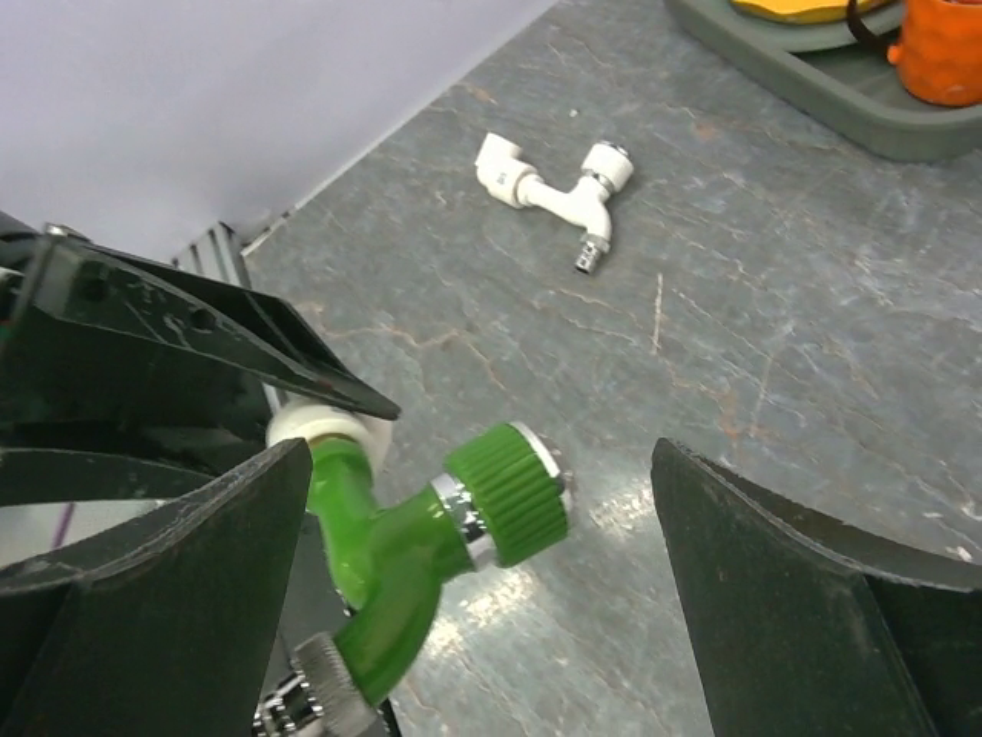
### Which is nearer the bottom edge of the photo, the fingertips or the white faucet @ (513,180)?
The fingertips are nearer the bottom of the photo than the white faucet @ (513,180).

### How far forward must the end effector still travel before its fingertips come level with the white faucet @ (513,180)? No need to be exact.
Estimated 37 cm.

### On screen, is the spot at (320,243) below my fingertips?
No.

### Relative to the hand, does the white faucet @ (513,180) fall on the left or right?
Confirmed: right.

